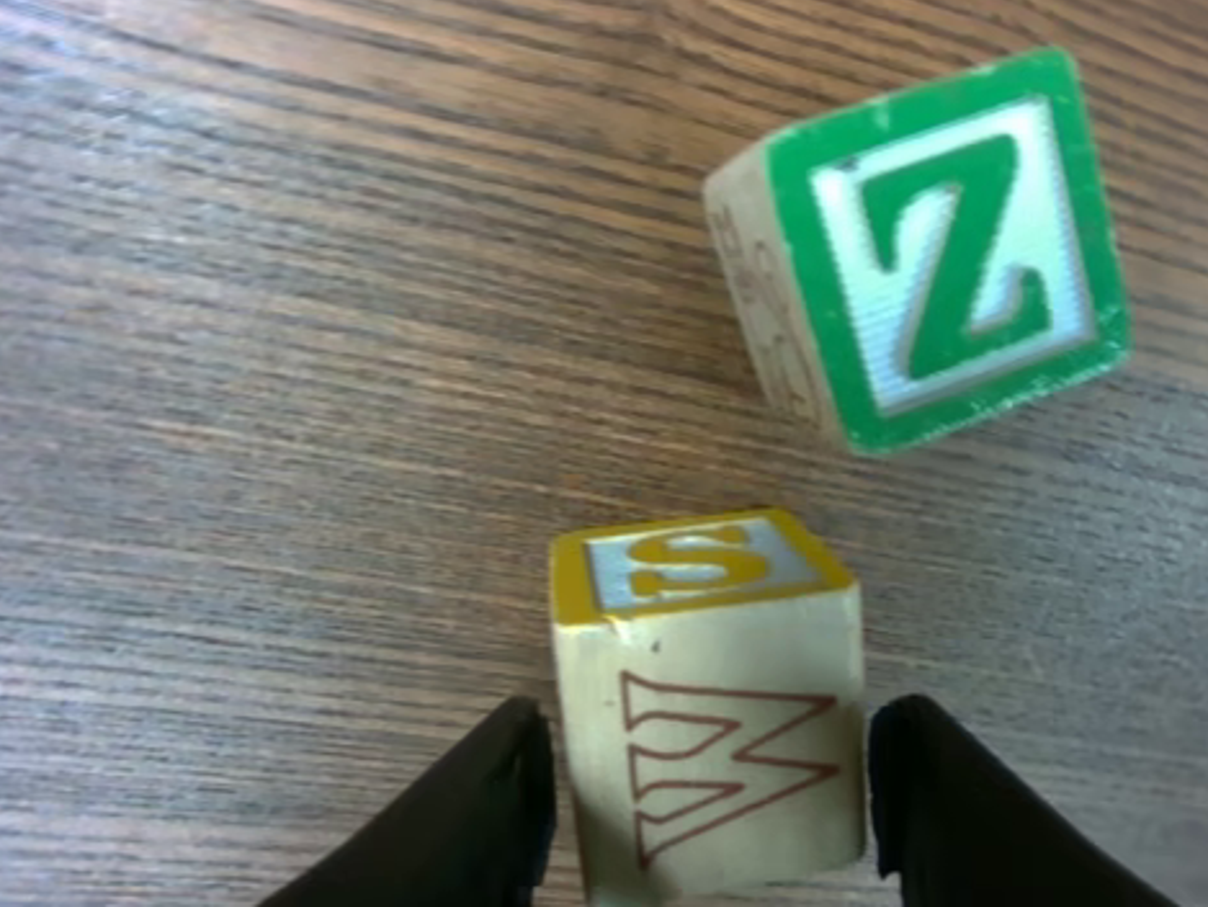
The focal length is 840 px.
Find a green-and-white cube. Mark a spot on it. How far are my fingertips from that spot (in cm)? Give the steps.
Where the fingertips would meet: pixel (716, 742), depth ~ 9.5 cm
Green-and-white cube: pixel (910, 220), depth ~ 7.4 cm
Ahead = object depth - fingertip depth = 7.4 - 9.5 = -2.1 cm
Right of the fingertips ~ 1.7 cm
Down from the fingertips ~ -5.4 cm
Straight-line distance = sqrt(ahead**2 + right**2 + down**2) = sqrt((-2.1)**2 + 1.7**2 + (-5.4)**2) = 6.0 cm
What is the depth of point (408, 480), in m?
0.100
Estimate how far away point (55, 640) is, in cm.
9.6
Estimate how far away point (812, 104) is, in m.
0.101
